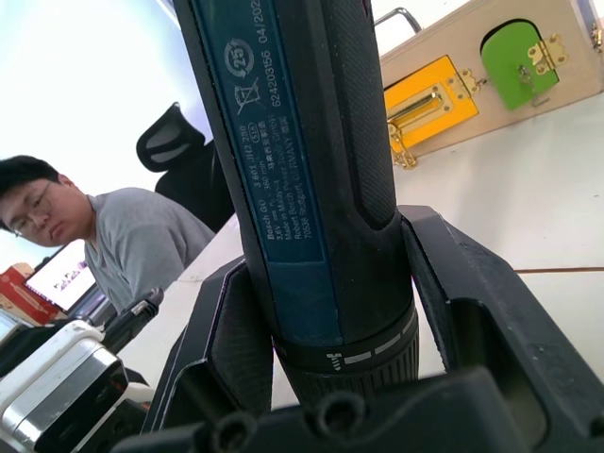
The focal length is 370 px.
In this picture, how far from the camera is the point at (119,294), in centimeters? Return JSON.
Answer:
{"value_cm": 99.0}
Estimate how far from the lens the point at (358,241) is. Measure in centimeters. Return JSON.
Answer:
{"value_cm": 6.9}
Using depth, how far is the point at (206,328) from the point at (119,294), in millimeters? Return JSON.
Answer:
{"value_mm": 1057}
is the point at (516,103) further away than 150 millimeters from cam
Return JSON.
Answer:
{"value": true}
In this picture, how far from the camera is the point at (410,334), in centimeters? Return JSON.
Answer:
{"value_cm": 8.3}
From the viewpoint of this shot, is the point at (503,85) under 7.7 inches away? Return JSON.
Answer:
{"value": false}
